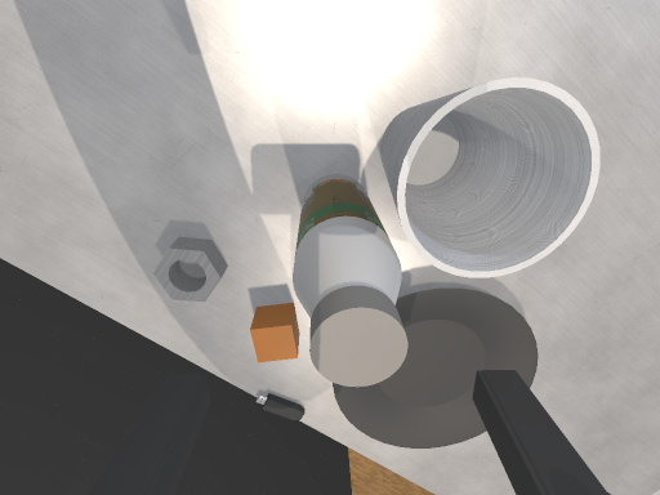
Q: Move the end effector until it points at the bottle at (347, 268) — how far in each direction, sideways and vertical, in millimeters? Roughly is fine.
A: Right: 3 millimeters, up: 22 millimeters
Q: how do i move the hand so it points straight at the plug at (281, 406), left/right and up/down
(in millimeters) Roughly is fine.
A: Left: 45 millimeters, down: 165 millimeters
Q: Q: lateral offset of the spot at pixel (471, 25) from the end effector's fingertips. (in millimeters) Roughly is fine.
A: Right: 76 millimeters
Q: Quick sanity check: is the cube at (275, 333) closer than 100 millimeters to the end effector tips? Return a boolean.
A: False
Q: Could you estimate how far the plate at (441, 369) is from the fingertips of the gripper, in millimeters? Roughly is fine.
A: 224 millimeters
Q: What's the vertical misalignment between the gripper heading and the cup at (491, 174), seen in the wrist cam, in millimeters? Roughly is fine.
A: Up: 38 millimeters
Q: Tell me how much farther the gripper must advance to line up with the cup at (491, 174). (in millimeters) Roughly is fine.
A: 113 millimeters
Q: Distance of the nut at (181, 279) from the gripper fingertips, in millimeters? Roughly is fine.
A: 184 millimeters
